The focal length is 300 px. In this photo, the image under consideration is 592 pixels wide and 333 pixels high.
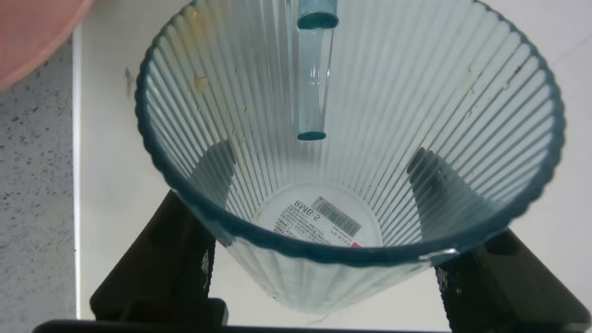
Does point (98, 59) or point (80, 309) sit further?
point (80, 309)

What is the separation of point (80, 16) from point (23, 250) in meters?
0.224

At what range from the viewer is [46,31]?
0.334ft

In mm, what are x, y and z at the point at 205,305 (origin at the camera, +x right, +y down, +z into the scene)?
(-19, 29, 63)

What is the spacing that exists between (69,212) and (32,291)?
0.082 meters

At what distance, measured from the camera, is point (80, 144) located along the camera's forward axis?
238 mm

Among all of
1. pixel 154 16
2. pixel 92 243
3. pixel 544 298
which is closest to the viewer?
pixel 544 298

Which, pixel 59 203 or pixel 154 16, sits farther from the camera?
pixel 59 203

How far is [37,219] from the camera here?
0.775 feet

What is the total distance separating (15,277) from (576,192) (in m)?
0.446

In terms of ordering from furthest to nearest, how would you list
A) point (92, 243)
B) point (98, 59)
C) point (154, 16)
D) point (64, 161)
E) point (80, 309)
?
point (80, 309) > point (92, 243) > point (64, 161) > point (98, 59) > point (154, 16)

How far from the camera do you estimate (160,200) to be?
0.247 meters

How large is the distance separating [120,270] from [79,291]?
369 millimetres

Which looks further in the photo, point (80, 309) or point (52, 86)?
point (80, 309)

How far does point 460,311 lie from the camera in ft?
0.274

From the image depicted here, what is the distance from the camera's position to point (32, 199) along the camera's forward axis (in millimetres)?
223

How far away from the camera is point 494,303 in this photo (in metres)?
0.070

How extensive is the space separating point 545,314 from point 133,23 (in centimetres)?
22.4

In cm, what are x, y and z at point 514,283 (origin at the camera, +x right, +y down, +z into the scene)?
(5.2, 2.7, 7.1)

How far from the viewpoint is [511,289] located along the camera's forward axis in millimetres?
69

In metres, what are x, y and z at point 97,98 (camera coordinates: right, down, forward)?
(-0.140, -0.051, 0.212)

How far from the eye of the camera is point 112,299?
2.54 inches

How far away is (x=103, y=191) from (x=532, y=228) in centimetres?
35.9
